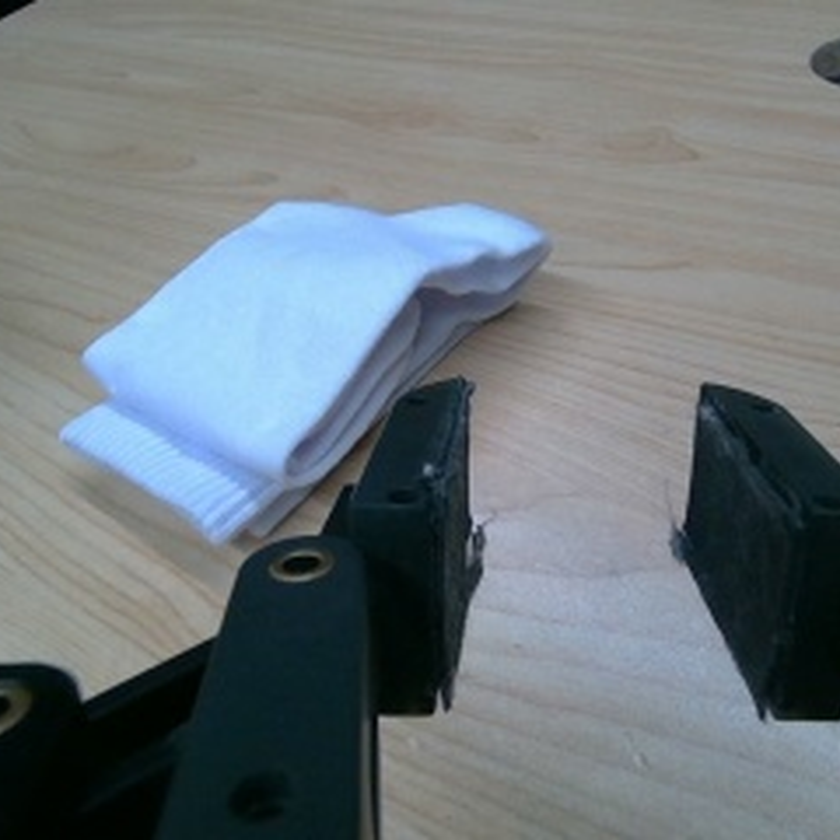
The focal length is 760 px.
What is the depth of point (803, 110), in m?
0.299
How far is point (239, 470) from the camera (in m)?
0.190
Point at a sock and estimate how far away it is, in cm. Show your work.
Pixel: (288, 344)
Edges: (133, 481), (428, 206)
Size in the image = √((428 − 133)² + (481 − 206)²) = 403 px
Physical size ≈ 11.2 cm
Depth = focal length × physical size ÷ size in the image = 760 × 11.2 ÷ 403 = 21.1 cm
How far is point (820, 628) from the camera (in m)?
0.069
